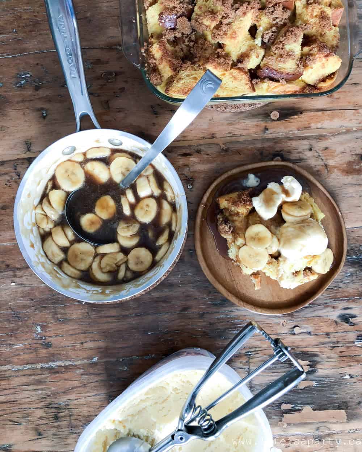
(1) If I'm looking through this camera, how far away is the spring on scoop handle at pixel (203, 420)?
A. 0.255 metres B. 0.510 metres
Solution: B
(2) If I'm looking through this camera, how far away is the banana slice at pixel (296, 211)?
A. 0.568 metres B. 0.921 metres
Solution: A
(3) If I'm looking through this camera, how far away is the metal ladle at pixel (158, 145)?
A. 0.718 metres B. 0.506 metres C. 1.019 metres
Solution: B
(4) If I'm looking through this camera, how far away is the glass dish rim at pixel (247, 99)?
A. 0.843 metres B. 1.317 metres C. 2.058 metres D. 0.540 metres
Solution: D
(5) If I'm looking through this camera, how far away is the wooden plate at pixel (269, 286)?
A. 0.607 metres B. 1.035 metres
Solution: A
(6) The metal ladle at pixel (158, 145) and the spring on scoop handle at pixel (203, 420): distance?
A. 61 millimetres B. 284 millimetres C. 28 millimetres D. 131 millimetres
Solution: B
